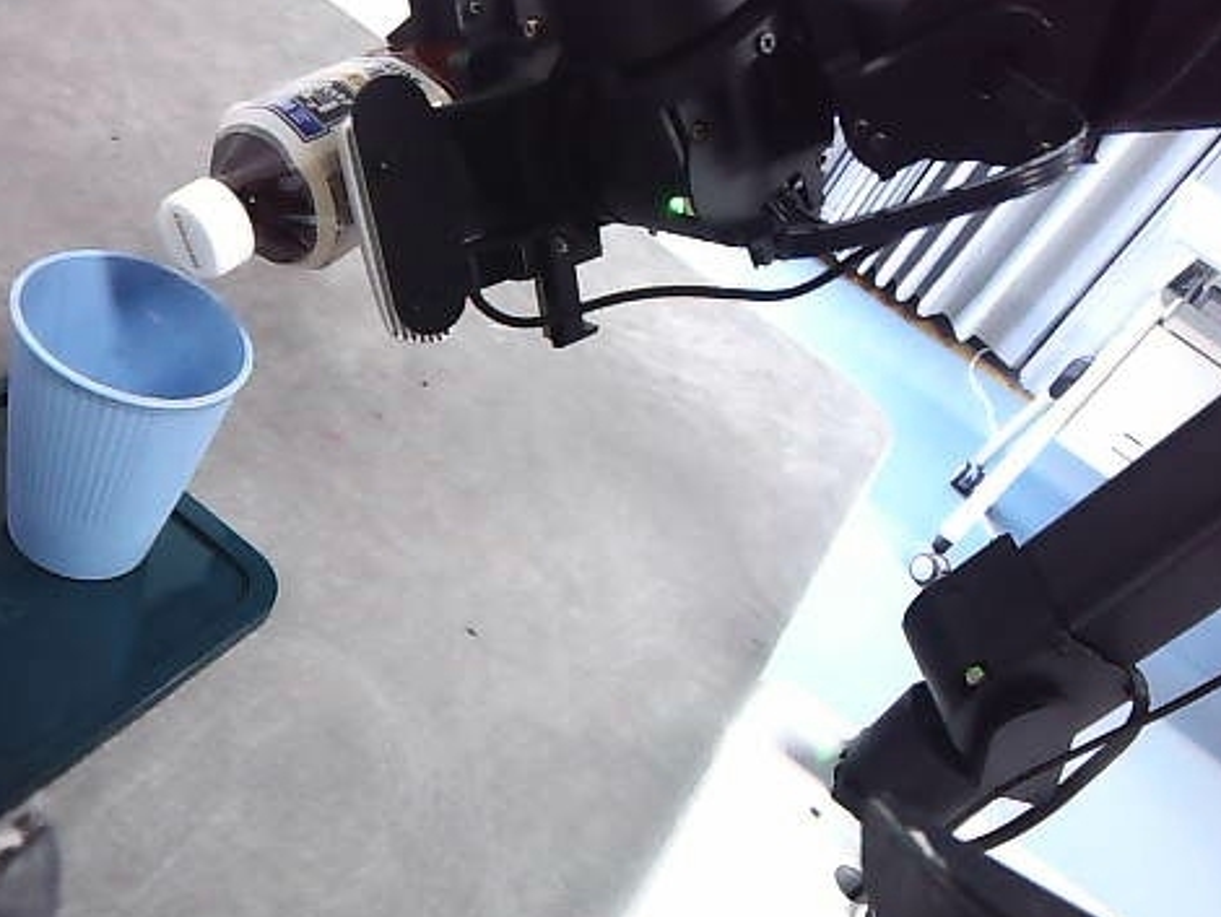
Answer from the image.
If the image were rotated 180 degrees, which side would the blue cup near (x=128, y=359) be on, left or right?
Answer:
Right.
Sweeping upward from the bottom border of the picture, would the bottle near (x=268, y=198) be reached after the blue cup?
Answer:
Yes.
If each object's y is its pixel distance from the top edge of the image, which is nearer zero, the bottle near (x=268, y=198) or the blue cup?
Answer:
The bottle.
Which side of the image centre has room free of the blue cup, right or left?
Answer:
Right.
